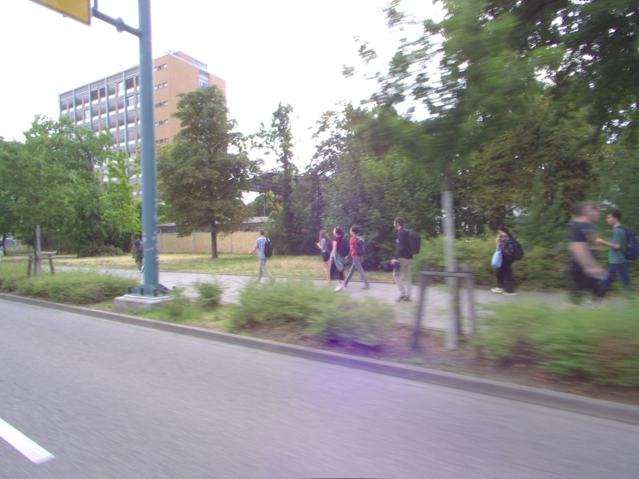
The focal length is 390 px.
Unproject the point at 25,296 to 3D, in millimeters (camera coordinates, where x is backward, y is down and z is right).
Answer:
(-11806, 1593, -8432)

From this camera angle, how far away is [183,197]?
82.2 feet

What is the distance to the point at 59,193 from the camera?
43.3ft

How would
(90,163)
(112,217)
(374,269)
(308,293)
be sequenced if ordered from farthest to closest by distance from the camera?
(90,163) > (112,217) > (374,269) > (308,293)

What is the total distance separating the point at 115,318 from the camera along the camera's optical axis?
8515 mm

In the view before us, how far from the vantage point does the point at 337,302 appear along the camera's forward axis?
229 inches

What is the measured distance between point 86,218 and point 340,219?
1156 inches

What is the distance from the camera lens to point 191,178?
24228mm

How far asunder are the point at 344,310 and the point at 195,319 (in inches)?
144

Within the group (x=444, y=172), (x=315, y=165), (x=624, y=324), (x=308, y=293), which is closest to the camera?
(x=624, y=324)

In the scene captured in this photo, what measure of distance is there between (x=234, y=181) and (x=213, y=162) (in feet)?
5.77

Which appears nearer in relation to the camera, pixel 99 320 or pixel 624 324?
pixel 624 324

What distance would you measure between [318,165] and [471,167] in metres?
22.5

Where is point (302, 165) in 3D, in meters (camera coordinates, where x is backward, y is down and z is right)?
(-28.35, -5.07, -1.21)

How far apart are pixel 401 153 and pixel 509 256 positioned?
16.9 feet

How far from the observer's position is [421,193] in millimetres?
19248

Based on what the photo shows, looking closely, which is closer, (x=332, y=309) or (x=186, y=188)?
(x=332, y=309)

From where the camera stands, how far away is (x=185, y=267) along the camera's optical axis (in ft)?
66.2

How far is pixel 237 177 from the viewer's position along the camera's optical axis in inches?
1076

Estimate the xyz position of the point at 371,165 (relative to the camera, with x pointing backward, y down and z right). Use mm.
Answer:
(-15330, -2798, 2049)

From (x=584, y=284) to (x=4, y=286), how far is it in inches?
663

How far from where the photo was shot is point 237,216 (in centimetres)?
2509

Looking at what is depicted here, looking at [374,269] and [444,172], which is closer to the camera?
[444,172]
